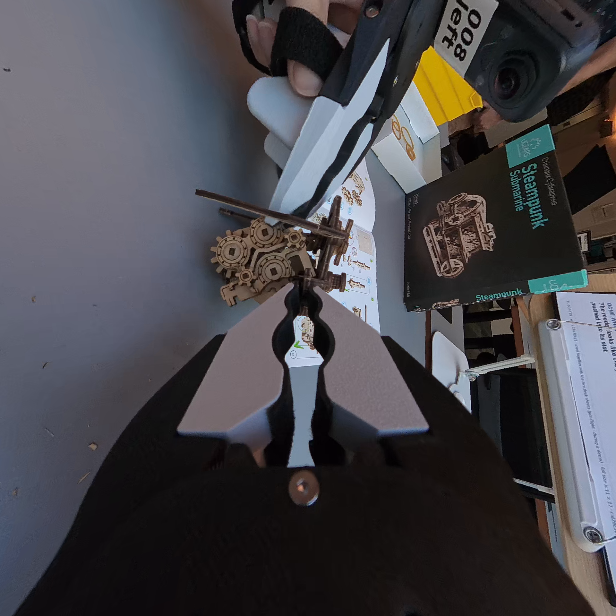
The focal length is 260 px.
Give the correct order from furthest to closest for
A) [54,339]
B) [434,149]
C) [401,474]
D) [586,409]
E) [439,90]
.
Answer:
[434,149] > [439,90] > [586,409] > [54,339] > [401,474]

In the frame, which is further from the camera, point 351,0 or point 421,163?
point 421,163

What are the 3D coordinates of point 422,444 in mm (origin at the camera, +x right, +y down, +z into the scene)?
(27, 32, 61)

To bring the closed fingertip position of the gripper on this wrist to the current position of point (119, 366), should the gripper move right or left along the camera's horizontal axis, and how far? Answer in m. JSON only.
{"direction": "left", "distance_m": 0.091}

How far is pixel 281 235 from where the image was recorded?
148 millimetres

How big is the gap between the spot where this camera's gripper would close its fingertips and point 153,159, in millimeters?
117

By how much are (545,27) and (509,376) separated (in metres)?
1.319

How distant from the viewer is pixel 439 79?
421 mm

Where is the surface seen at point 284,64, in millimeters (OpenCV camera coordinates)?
(-13, -129, 138)

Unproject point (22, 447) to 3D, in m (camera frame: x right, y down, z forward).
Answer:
(-0.112, 0.055, 0.101)

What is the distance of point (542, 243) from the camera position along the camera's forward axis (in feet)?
0.846

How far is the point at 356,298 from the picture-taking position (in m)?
0.276

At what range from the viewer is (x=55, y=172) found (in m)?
0.121

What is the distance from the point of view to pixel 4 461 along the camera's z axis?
0.098m

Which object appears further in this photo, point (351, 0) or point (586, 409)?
point (586, 409)

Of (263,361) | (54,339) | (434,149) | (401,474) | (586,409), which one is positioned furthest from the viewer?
(434,149)

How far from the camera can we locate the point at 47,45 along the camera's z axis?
4.99 inches

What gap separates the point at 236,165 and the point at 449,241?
27.4cm

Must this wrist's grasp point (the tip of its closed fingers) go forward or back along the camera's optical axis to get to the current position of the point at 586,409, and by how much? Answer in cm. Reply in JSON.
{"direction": "forward", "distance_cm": 10.6}

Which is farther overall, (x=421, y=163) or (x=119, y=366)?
(x=421, y=163)

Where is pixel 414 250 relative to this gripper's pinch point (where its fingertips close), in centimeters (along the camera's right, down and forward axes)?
(15.3, -6.9, 21.3)

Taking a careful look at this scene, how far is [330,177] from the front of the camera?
16.4cm

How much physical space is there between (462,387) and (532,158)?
339mm

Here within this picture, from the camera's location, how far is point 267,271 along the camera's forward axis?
0.148m

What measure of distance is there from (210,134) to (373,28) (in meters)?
0.120

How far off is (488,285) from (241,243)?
270 mm

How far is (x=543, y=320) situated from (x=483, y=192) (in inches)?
6.64
